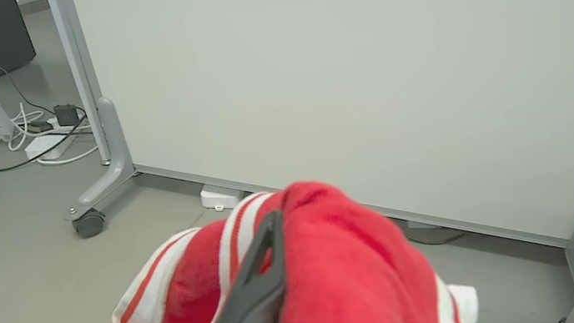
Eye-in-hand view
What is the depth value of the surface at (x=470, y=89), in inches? Approximately 24.2in.
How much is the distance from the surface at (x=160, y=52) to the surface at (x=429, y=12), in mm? I'd say 477mm.
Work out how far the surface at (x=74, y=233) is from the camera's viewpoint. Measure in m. About 0.880m.
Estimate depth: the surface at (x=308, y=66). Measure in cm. The surface at (x=308, y=66) sits about 69.0cm away.
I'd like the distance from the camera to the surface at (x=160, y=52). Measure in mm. 781mm, roughly.
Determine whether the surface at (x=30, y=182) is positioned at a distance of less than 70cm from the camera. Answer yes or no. No
